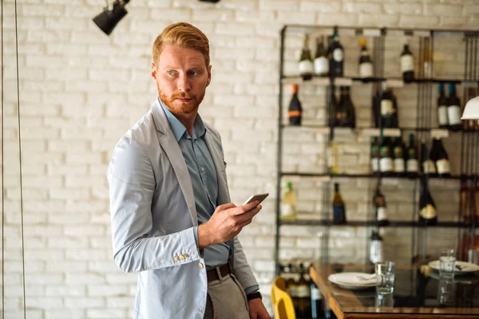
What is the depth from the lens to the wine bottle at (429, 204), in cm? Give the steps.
Opposite edges: (425, 178), (425, 224)
Actual size across the line of sight ≈ 28.9 cm
Size in pixels = 224 - 178 = 46 px
Focal length ≈ 500 px
Depth = focal length × actual size / size in pixels = 500 × 28.9 / 46 = 314.1 cm
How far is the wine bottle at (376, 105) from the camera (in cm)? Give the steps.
Opposite edges: (376, 83), (376, 127)
Actual size across the line of sight ≈ 28.7 cm
Size in pixels = 127 - 83 = 44 px
Depth = focal length × actual size / size in pixels = 500 × 28.7 / 44 = 326.1 cm
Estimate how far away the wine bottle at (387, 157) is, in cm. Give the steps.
Opposite edges: (385, 137), (386, 172)
Actual size across the line of sight ≈ 22.6 cm
Size in pixels = √((386 - 385)² + (172 - 137)²) = 35 px
Depth = focal length × actual size / size in pixels = 500 × 22.6 / 35 = 322.9 cm
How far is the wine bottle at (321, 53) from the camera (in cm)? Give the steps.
Opposite edges: (321, 36), (321, 76)
Actual size across the line of sight ≈ 24.9 cm
Size in pixels = 76 - 36 = 40 px
Depth = focal length × actual size / size in pixels = 500 × 24.9 / 40 = 311.2 cm
